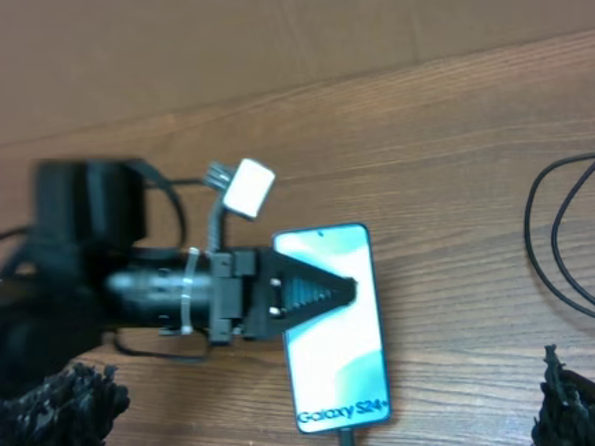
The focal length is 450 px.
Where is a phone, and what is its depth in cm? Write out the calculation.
Position in the image: (336, 359)
Opposite edges: (320, 227), (344, 428)
Span in pixels = sqrt((344 - 320)^2 + (428 - 227)^2) = 202 px
Actual span ≈ 15.7 cm
Distance from the camera = focal length * actual span / span in pixels = 450 * 15.7 / 202 = 35.0 cm
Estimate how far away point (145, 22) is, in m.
0.570
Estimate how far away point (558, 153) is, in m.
0.459
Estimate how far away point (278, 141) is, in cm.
59.6
